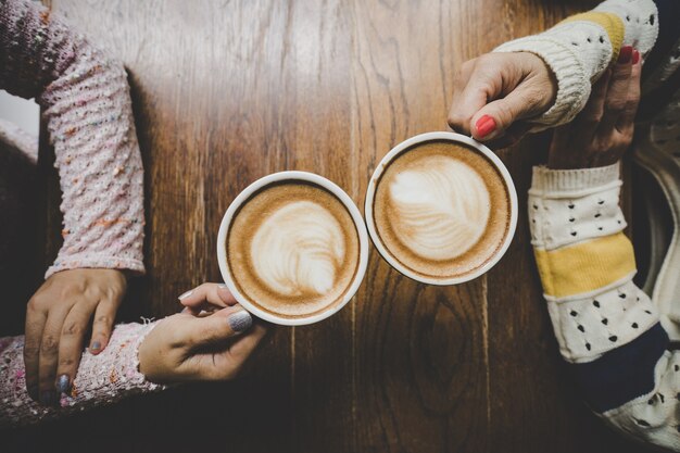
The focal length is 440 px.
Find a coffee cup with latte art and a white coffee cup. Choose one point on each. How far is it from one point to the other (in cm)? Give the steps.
Coffee cup with latte art: at (292, 248), depth ≈ 28.6 cm
White coffee cup: at (246, 199), depth ≈ 28.3 cm
Difference in the image plane ≈ 4.3 cm
Depth difference = 28.6 − 28.3 = 0.3 cm
Distance = √(difference in the image plane² + depth difference²) = √(4.3² + 0.3²) = 4.3 cm
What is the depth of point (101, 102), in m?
0.343
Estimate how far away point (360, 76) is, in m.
0.398
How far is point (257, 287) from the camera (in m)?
0.285
